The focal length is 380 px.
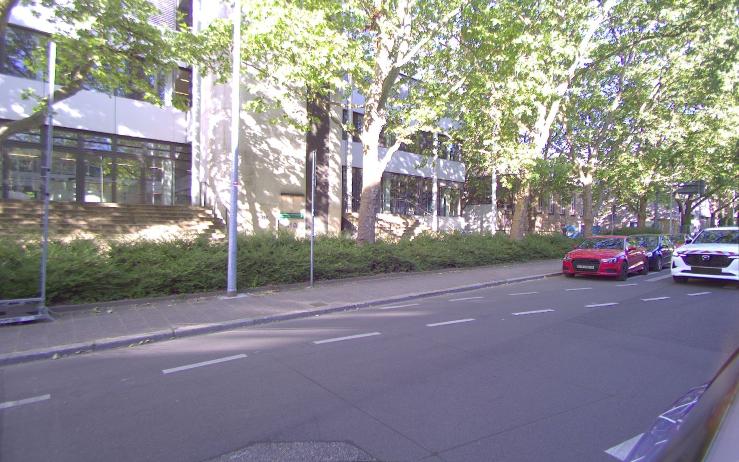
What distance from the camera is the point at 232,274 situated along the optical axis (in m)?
7.96

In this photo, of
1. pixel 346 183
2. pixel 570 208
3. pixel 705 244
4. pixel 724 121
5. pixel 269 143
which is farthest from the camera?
pixel 570 208

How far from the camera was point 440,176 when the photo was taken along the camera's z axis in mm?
32471

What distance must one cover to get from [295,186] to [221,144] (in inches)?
146

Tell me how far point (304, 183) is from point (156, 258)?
1104 cm

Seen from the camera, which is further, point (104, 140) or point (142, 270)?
point (104, 140)

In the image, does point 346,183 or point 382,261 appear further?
point 346,183

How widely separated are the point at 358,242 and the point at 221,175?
8195 mm

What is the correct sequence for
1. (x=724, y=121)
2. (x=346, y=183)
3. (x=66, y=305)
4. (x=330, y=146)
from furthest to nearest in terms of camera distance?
(x=724, y=121) > (x=346, y=183) > (x=330, y=146) > (x=66, y=305)

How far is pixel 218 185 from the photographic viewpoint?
54.3 feet

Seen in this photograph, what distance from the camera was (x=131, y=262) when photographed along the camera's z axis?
25.4ft

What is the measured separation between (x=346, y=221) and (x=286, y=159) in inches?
195

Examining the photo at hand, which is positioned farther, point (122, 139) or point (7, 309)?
point (122, 139)

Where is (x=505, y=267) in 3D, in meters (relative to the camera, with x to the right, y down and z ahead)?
(5.21, 1.46, 14.12)

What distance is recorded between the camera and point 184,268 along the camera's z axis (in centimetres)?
783

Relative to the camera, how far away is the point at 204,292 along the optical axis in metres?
7.83

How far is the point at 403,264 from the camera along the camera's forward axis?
1166cm

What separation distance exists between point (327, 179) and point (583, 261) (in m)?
11.9

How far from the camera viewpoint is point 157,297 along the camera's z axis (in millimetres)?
7246

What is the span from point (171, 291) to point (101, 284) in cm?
117

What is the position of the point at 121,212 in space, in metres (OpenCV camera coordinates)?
(-8.78, -0.49, 13.82)

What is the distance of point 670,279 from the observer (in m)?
11.8

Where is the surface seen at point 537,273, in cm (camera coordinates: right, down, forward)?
(587, 154, 1295)
